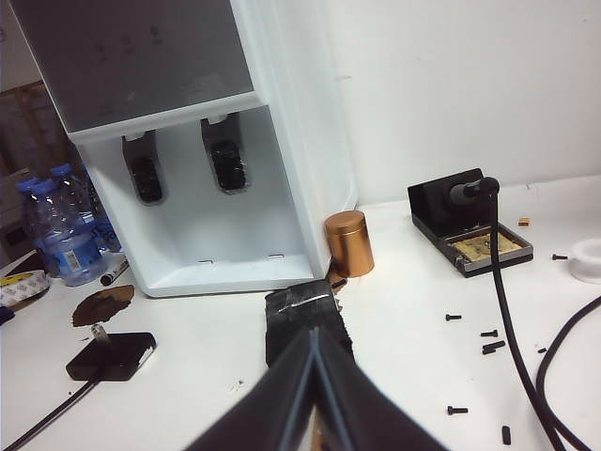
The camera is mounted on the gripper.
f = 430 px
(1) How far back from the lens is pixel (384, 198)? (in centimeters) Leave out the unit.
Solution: 66.9
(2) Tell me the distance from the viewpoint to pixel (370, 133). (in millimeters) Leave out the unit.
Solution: 627
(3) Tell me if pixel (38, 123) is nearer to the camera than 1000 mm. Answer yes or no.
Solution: No
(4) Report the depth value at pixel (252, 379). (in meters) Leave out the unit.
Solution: 0.369
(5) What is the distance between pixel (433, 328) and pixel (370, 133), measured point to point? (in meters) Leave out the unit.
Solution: 0.340
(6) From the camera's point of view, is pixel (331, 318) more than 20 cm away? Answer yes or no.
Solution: Yes
